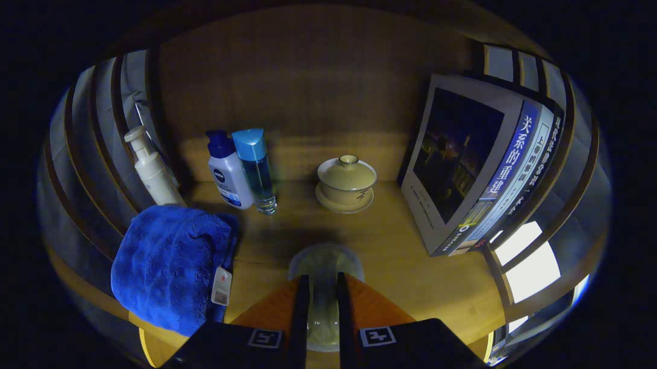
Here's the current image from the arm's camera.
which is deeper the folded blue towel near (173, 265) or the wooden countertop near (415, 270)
wooden countertop

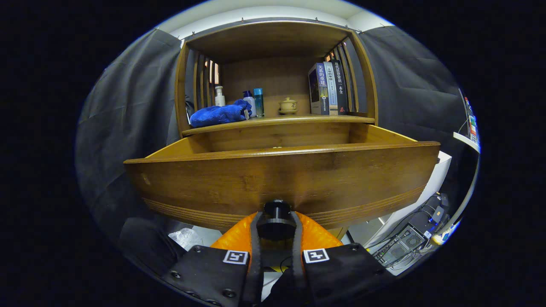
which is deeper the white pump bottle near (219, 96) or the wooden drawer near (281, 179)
white pump bottle

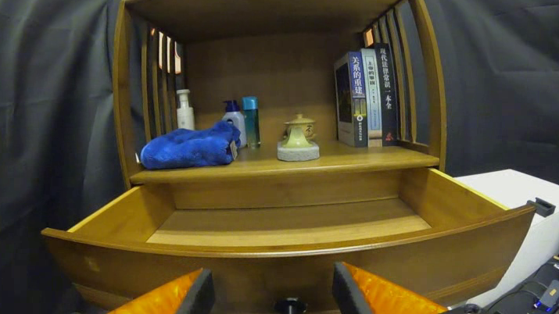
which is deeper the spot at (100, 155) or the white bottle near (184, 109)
spot at (100, 155)

